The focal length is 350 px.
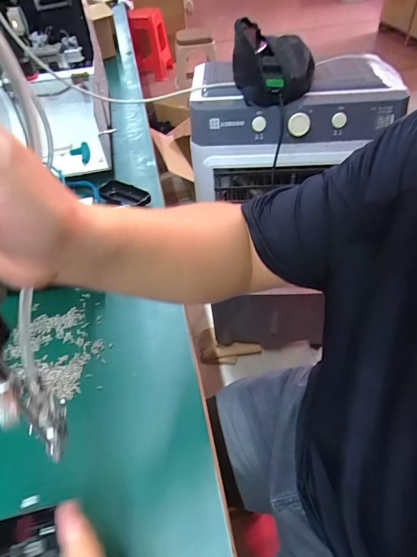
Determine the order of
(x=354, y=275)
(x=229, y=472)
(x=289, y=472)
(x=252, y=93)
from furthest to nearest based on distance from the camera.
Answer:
(x=252, y=93) → (x=229, y=472) → (x=289, y=472) → (x=354, y=275)

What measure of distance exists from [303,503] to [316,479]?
6.1cm

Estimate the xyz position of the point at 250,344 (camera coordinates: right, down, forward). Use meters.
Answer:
(0.148, 0.233, 1.250)

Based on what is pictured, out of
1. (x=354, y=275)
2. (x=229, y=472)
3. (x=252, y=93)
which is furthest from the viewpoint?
(x=252, y=93)

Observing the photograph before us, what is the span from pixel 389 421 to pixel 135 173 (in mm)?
669

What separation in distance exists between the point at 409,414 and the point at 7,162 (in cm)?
33.6

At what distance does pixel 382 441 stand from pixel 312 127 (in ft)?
1.762

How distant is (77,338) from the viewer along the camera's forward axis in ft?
1.651

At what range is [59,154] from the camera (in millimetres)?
793

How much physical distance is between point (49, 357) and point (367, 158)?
17.78 inches

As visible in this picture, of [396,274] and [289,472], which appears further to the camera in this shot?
[289,472]

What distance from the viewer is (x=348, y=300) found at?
12.92 inches

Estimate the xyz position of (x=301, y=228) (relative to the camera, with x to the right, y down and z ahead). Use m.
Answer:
(0.087, -0.047, 0.332)

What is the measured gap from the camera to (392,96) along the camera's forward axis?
0.632m

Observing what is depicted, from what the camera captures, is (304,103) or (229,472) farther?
(304,103)

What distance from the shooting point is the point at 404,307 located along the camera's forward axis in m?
0.284

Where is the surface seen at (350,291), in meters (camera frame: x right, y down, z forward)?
(0.129, 0.012, 0.322)

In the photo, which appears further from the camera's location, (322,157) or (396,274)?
(322,157)

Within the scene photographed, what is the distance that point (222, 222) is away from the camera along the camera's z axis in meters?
0.352

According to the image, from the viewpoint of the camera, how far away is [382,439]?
32.9 centimetres

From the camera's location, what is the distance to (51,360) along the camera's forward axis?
484mm

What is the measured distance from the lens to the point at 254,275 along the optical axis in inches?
15.06

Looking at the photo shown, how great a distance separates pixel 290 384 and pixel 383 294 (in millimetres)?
308
